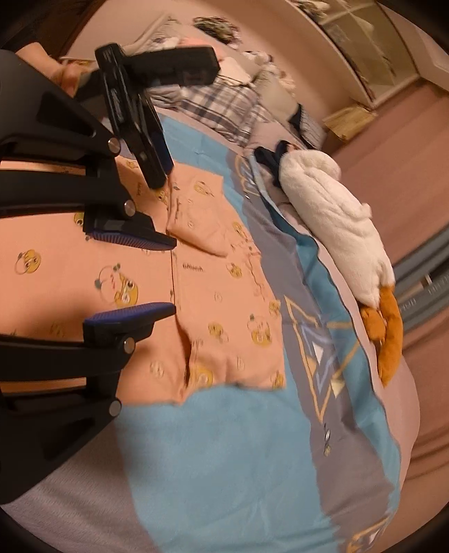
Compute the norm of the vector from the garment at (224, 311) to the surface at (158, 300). 8.2 cm
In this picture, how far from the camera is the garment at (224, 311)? 24.6 cm
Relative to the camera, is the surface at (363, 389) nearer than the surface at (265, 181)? Yes
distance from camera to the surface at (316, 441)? 21.6 cm
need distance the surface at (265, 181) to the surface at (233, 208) 36.1 cm
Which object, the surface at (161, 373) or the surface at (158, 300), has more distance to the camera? The surface at (158, 300)
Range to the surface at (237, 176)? 59.4 cm
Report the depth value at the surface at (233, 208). 42.0 cm
